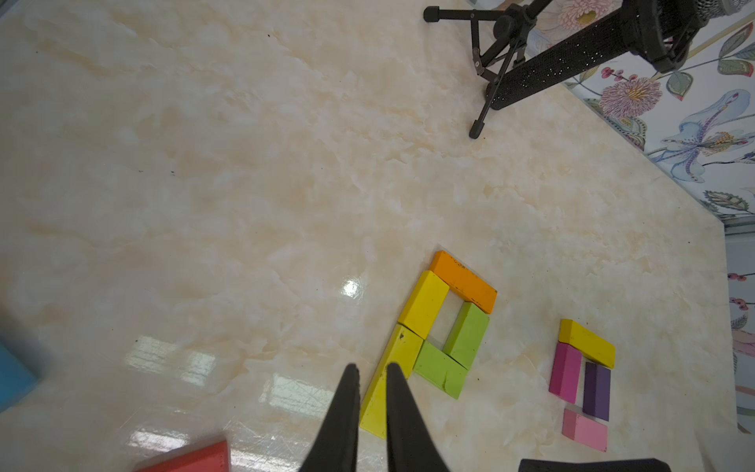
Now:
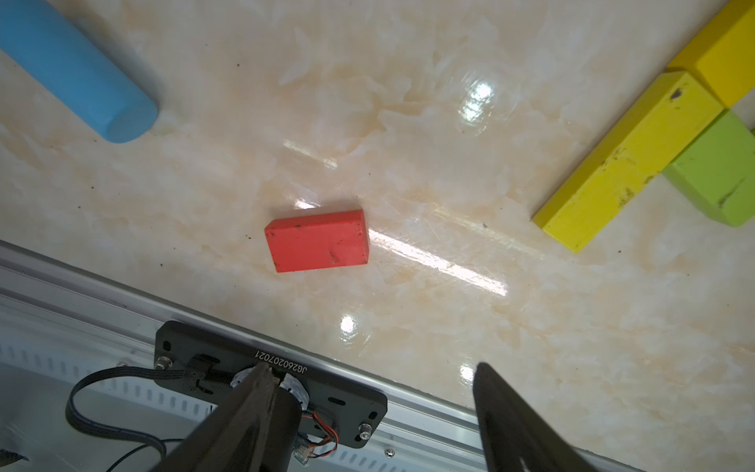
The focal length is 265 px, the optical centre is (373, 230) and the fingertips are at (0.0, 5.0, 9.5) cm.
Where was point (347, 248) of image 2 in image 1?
out of view
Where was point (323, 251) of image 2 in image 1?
out of view
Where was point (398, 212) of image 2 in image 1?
[257, 435]
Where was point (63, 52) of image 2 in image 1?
out of view
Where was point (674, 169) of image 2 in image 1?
[416, 372]
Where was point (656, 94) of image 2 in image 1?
[394, 335]
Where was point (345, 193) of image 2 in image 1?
[212, 428]
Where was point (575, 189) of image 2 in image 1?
[371, 393]
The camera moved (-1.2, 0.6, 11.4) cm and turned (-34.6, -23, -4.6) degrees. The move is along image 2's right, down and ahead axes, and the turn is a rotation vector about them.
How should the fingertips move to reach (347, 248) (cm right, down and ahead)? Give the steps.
In image 1: out of view, so can't triangulate
Estimated depth ≈ 16.2 cm
Right of the camera = (x - centre x) × depth / focal length = (347 - 373) × 16.2 / 265 = -1.6 cm
Down from the camera = (y - centre y) × depth / focal length = (248 - 230) × 16.2 / 265 = 1.1 cm
From the fingertips = (right, down, depth) - fingertips = (-1.6, 1.1, 16.2) - (0.0, 5.0, 9.5) = (-1.6, -3.9, 6.7) cm
Is that point where the fingertips would close? no
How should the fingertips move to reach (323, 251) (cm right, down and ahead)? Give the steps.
In image 1: out of view, so can't triangulate
Estimated depth ≈ 16.5 cm
Right of the camera = (x - centre x) × depth / focal length = (323 - 373) × 16.5 / 265 = -3.1 cm
Down from the camera = (y - centre y) × depth / focal length = (251 - 230) × 16.5 / 265 = 1.3 cm
From the fingertips = (right, down, depth) - fingertips = (-3.1, 1.3, 16.5) - (0.0, 5.0, 9.5) = (-3.1, -3.7, 7.0) cm
Is that point where the fingertips would close? no
